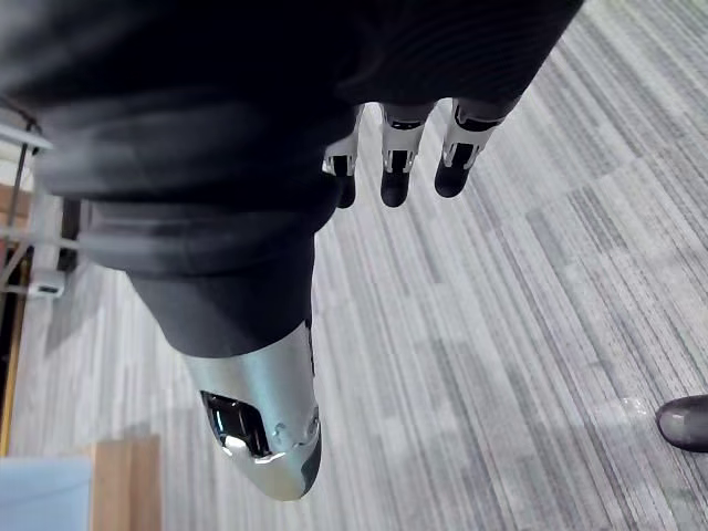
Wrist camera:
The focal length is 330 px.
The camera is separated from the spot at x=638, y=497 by 45 cm.
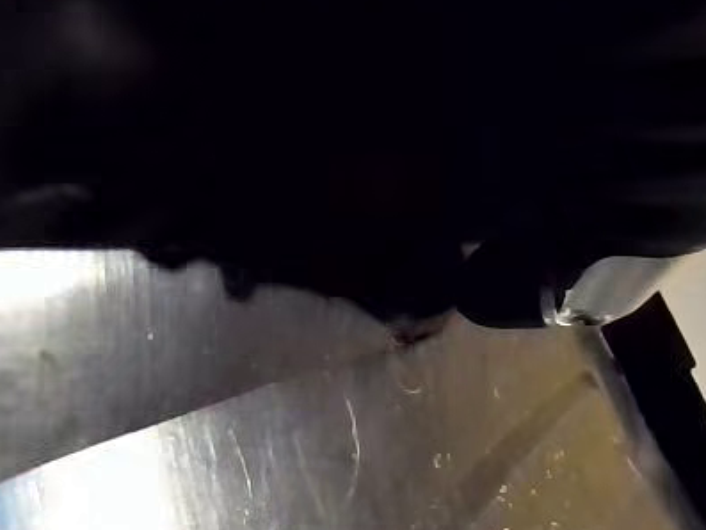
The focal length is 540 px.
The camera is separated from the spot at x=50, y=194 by 7 cm.
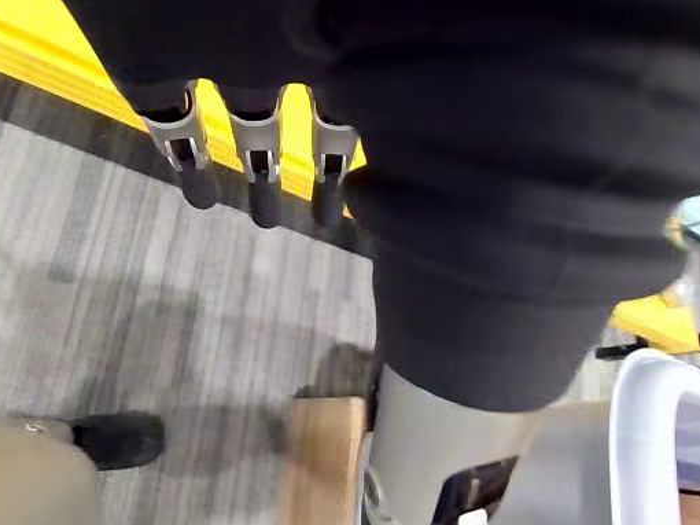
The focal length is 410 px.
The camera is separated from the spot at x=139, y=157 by 62 cm.
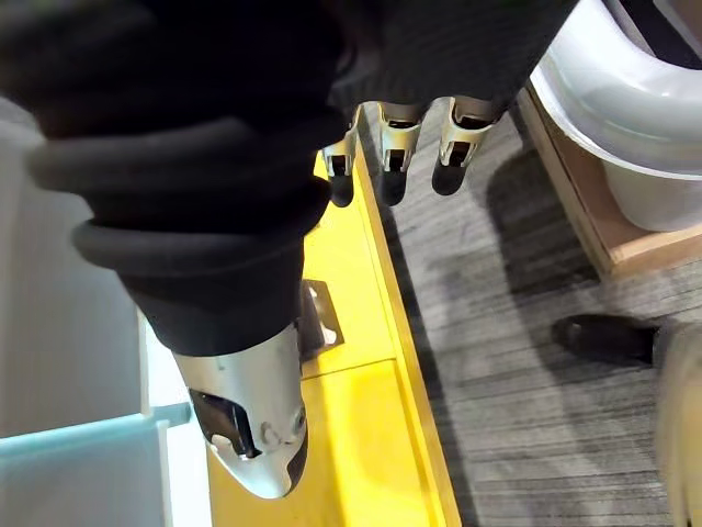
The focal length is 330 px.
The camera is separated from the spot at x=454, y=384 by 61 cm.
